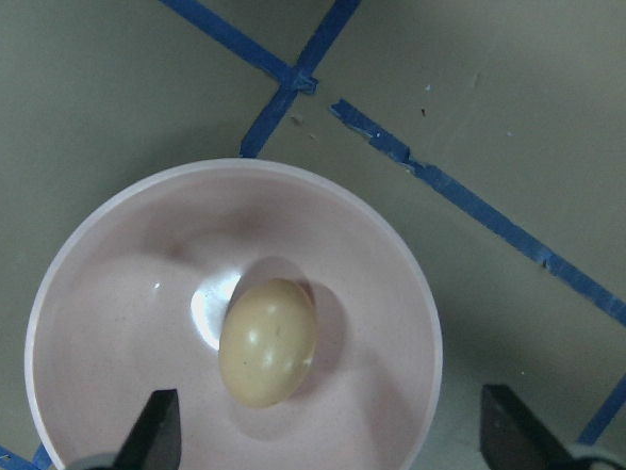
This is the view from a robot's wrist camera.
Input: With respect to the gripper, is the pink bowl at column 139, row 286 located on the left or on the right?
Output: Left, I think.
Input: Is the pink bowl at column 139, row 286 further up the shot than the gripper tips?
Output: Yes.
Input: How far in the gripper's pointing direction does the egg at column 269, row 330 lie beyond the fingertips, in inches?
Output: That'd be 1.7 in.
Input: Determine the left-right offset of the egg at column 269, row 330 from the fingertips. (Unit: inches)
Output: Maybe 0.8 in to the left.
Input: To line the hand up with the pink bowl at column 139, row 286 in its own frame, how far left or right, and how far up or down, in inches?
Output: Move the gripper 3.0 in to the left and 1.0 in up.
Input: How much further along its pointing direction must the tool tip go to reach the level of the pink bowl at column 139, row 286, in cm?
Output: About 5.5 cm.
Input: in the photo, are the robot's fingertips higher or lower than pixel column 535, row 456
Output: The robot's fingertips are higher in the photo.
